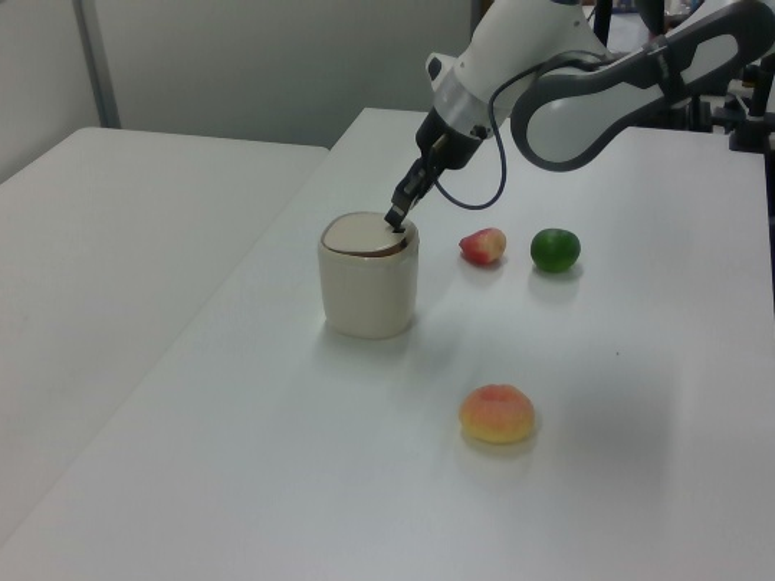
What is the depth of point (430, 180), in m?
1.105
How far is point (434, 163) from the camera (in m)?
1.070
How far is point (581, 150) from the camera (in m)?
0.904
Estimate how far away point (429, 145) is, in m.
1.062
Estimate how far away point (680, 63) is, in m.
0.839
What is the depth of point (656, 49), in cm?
84.2
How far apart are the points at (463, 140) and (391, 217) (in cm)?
16.3
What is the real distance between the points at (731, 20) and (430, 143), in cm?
35.3
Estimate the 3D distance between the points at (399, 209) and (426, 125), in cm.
13.0
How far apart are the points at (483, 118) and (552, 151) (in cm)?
12.9
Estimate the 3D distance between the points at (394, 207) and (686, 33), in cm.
42.6
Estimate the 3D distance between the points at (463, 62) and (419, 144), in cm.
11.5
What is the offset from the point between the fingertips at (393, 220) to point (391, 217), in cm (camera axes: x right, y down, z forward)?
-0.3, -0.1, -1.7
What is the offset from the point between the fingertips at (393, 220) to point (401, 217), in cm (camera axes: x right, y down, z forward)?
1.0, -0.1, -1.7
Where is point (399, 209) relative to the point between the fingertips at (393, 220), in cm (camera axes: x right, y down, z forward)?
0.5, -1.1, -2.8
